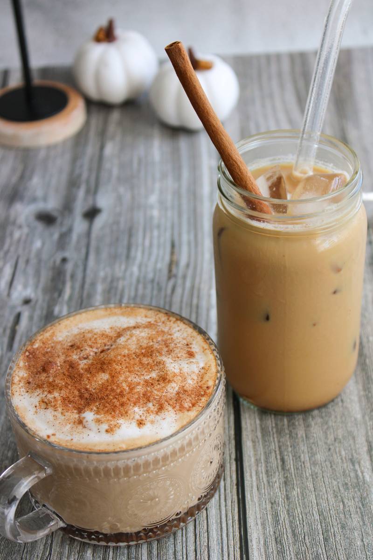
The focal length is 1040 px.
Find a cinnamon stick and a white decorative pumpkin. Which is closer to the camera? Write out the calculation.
Cinnamon stick: pixel (215, 125), depth: about 47.8 cm
White decorative pumpkin: pixel (179, 100), depth: about 76.8 cm
Comparison: 47.8 < 76.8
Closer to the camera: cinnamon stick
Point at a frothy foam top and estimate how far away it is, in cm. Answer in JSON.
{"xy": [113, 378], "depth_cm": 47.7}
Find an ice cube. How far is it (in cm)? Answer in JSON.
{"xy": [315, 191], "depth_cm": 50.2}
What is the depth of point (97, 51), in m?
0.803
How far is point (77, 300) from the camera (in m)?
0.631
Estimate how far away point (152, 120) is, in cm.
81.6
